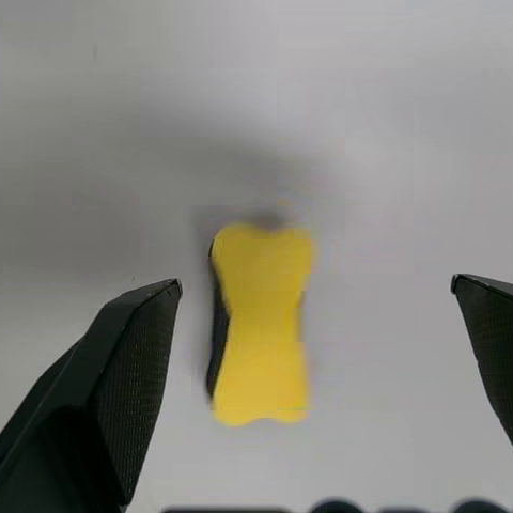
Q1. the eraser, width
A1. 3.5 cm

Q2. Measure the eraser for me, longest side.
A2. 7.4 cm

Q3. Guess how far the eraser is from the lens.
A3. 15.9 cm

